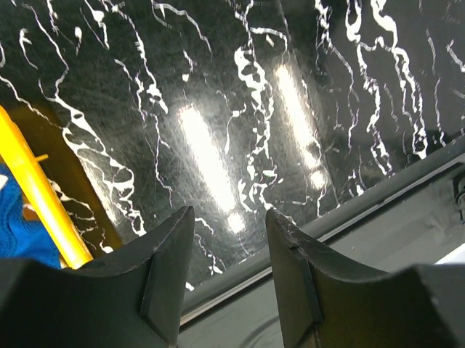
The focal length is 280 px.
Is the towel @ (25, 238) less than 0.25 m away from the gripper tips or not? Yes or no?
yes

